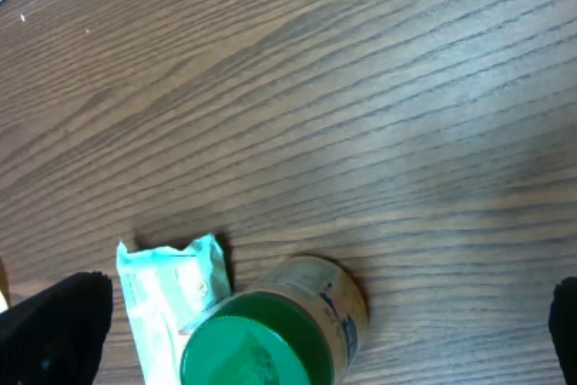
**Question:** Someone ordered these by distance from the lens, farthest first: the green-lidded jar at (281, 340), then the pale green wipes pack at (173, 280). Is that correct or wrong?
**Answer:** wrong

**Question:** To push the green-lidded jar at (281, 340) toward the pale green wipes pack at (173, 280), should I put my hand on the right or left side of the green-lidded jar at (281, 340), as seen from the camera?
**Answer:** right

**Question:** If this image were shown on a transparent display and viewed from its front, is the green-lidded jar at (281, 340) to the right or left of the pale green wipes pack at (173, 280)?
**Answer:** right

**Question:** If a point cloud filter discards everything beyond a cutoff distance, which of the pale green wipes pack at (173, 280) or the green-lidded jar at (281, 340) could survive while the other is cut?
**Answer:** the green-lidded jar

